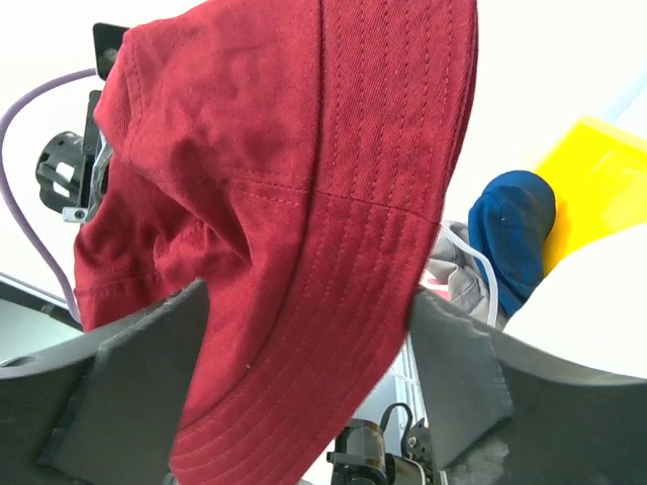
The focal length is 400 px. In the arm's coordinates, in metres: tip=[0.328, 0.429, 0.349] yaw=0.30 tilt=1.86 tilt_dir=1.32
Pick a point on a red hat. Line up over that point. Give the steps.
Red hat: at (284, 133)
Spot straight below the gripper: (306, 292)
Offset right in the picture: about 0.046 m, after correcting for the viewing angle (in raw pixels, the point is left of the landing spot)
Offset up in the picture: about 0.006 m
Picture right, in the arm's axes = (cos(yaw), sin(yaw)) = (cos(0.30), sin(0.30)) = (0.955, 0.296)
Picture up, in the arm's axes = (-sin(yaw), cos(yaw)) = (-0.296, 0.955)
Move = offset right * picture right + offset up * picture up = 0.046 * (0.955, 0.296) + 0.006 * (-0.296, 0.955) = (0.042, 0.019) m
Target = tip + move = (0.328, 0.429) + (0.042, 0.019) = (0.370, 0.448) m
Length of the move = sqrt(0.042^2 + 0.019^2) = 0.046 m
Lined up to begin with (within 0.02 m)? 0.046 >= 0.02, so no
